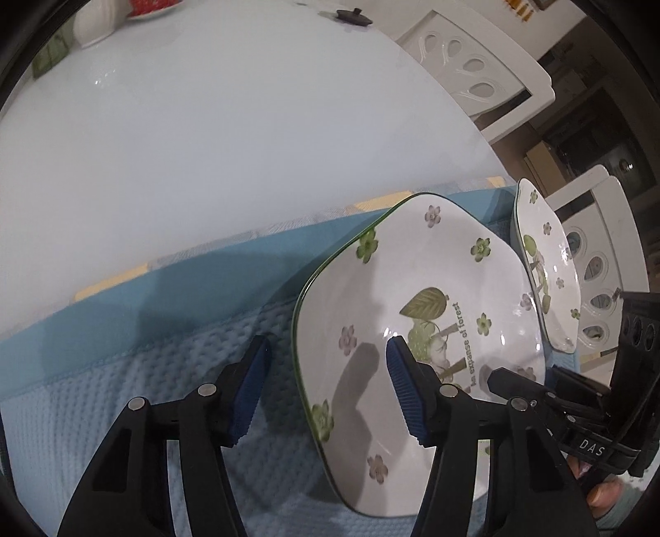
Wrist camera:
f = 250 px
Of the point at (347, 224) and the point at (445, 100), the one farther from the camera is the point at (445, 100).
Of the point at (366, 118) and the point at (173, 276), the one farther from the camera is the point at (366, 118).
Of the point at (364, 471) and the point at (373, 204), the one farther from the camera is the point at (373, 204).
